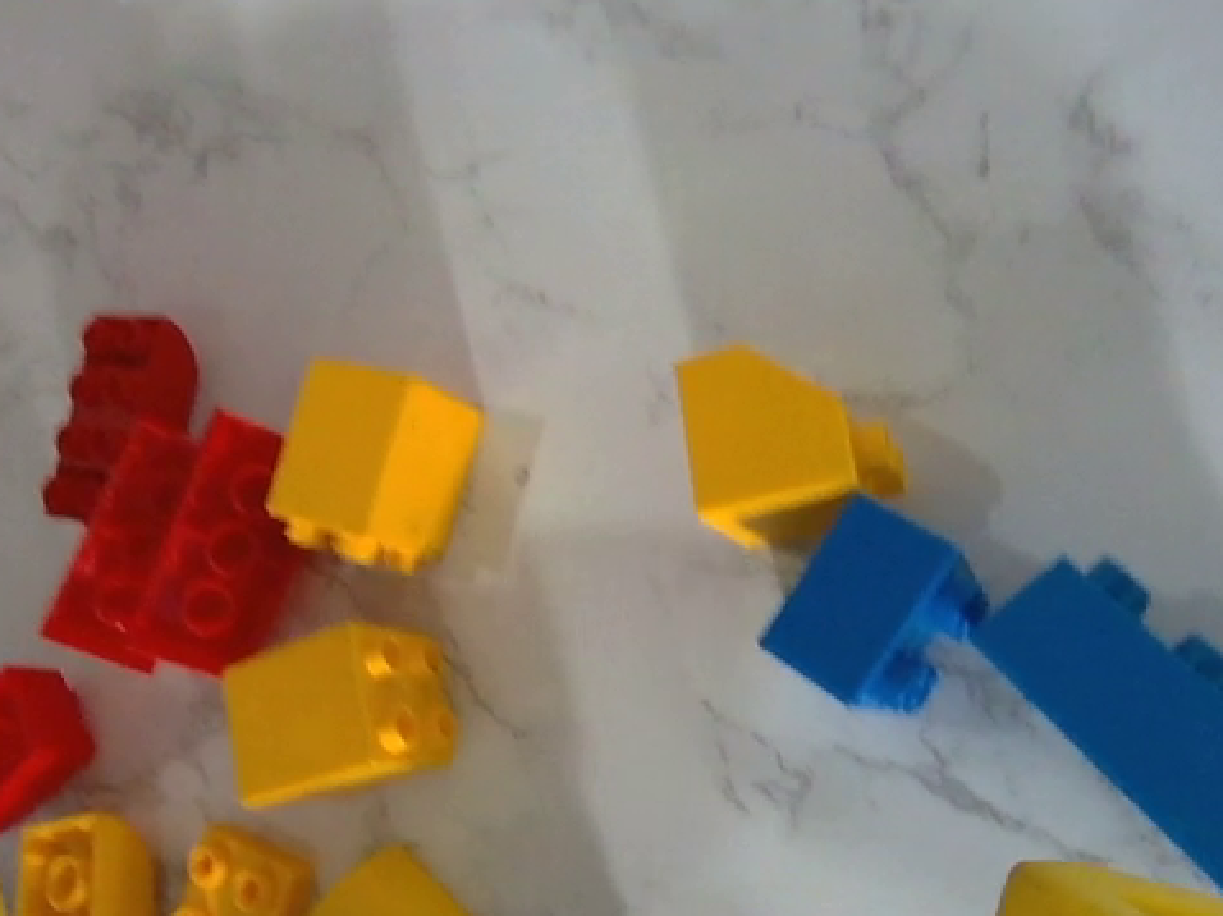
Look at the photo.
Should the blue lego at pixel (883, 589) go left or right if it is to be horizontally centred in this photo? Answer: left
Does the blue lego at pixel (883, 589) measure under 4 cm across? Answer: yes
